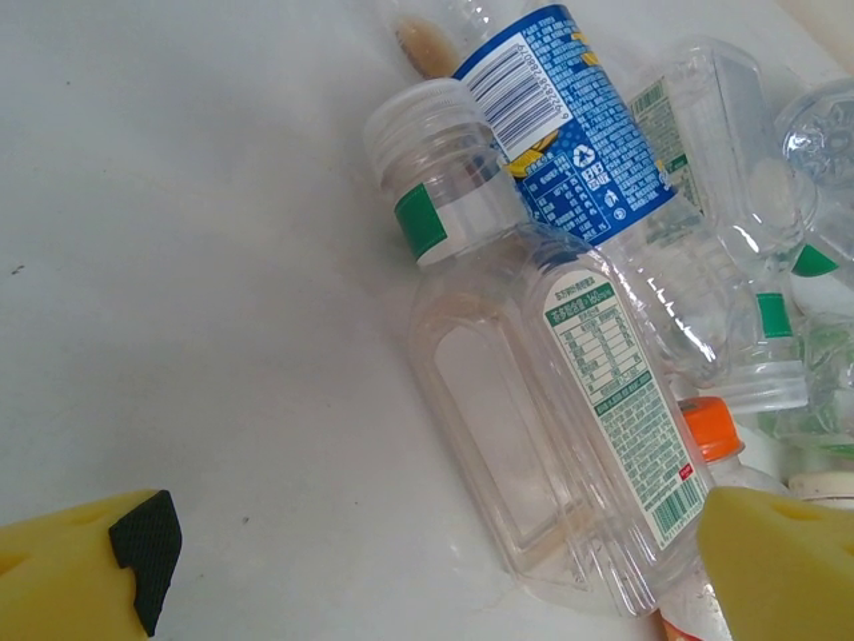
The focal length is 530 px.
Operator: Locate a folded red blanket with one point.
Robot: There isn't a folded red blanket in this view.
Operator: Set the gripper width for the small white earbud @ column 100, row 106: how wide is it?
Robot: I can't find the small white earbud in this picture.
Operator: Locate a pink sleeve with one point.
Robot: There isn't a pink sleeve in this view.
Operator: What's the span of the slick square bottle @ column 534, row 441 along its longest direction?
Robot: I'd guess 16.0 centimetres.
